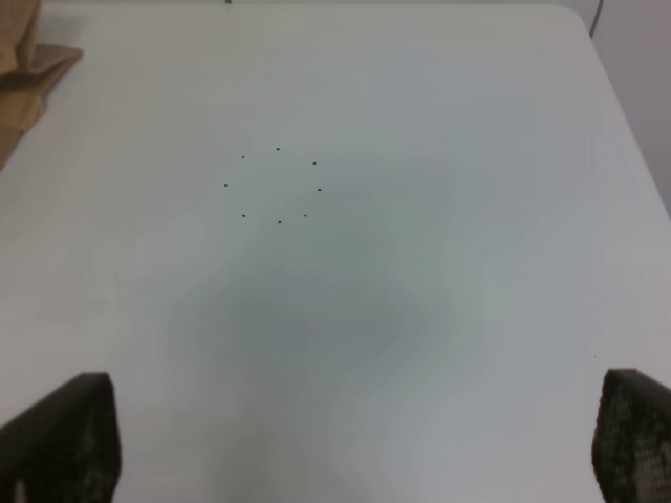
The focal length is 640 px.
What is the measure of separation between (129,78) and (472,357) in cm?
40.7

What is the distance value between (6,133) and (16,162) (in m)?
0.037

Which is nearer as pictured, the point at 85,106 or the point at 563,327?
the point at 563,327

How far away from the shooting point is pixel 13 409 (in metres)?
0.395

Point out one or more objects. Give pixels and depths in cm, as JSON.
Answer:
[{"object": "bag", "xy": [26, 64], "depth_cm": 58.3}]

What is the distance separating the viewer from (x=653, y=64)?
0.715 metres

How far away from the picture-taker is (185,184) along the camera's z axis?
1.704 ft

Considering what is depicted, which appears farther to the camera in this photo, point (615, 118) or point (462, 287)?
point (615, 118)

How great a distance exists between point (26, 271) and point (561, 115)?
0.472 meters

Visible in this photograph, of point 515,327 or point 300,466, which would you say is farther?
point 515,327

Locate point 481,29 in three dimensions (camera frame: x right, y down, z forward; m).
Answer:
(0.153, -0.236, 0.683)

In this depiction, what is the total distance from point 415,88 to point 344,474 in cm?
37.9

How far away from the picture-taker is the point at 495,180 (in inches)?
21.25

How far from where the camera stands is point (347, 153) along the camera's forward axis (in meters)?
0.552

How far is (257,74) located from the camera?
2.017ft

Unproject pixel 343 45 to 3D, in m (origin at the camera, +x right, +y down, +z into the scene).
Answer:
(0.006, -0.210, 0.652)

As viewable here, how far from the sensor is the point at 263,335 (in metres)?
0.434

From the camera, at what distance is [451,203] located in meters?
0.520
